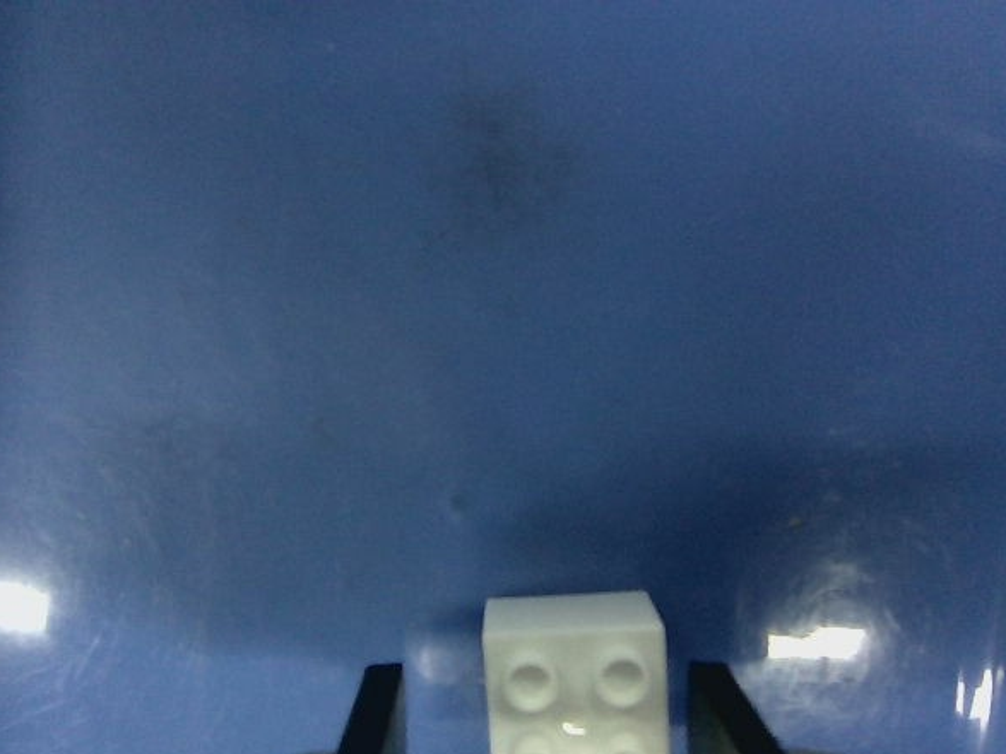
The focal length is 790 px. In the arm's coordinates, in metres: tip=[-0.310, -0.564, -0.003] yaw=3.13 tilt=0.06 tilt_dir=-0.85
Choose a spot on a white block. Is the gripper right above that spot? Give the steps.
White block: at (574, 718)
Going straight down, the gripper lands at: (553, 697)
Gap right in the picture ≈ 0.004 m
Gap up in the picture ≈ 0.004 m
Picture right, in the arm's axes = (cos(yaw), sin(yaw)) = (cos(3.13), sin(3.13)) = (-1.000, 0.012)
Picture up, in the arm's axes = (-sin(yaw), cos(yaw)) = (-0.012, -1.000)
Move = gap right × picture right + gap up × picture up = 0.004 × (-1.000, 0.012) + 0.004 × (-0.012, -1.000) = (-0.004, -0.004) m
Target = tip + move = (-0.310, -0.564) + (-0.004, -0.004) = (-0.314, -0.568) m
Distance to move = √((-0.004)² + (-0.004)²) = 0.006 m
Lined up (within 0.02 m)? 0.006 < 0.02, so yes
